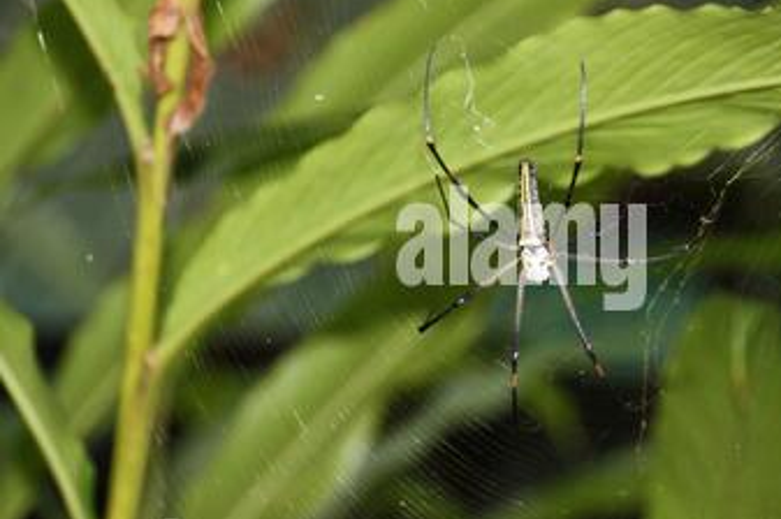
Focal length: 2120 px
Input: how far away is the spider located at (527,237) from the camera in this shot
A: 71.1 cm
B: 125.8 cm
Output: A
Input: Which one is more in the foreground, the spot at pixel (286,480) or the spot at pixel (49,418)?
A: the spot at pixel (49,418)
B: the spot at pixel (286,480)
Output: A
Input: Range to the spot at pixel (677,202)?
A: 32.6 cm
B: 67.7 cm
C: 140.5 cm
Output: B
Input: What's the camera's distance to the spot at pixel (28,133)?
A: 273.6 cm
B: 65.0 cm
C: 169.4 cm
D: 104.9 cm
Output: B
